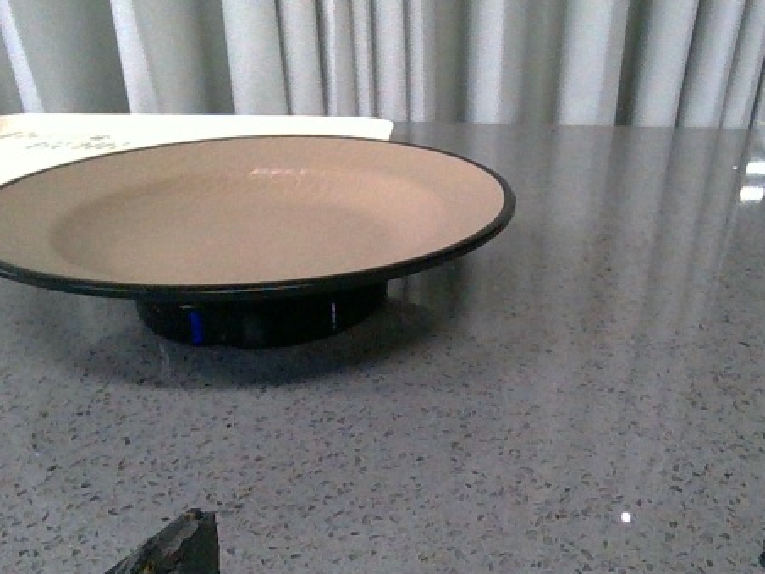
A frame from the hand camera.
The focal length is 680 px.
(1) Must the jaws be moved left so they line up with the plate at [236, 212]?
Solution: Yes.
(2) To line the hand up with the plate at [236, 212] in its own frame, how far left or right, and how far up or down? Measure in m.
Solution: Left: 0.105 m and down: 0.029 m.
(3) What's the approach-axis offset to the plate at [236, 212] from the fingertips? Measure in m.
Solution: Around 0.268 m.
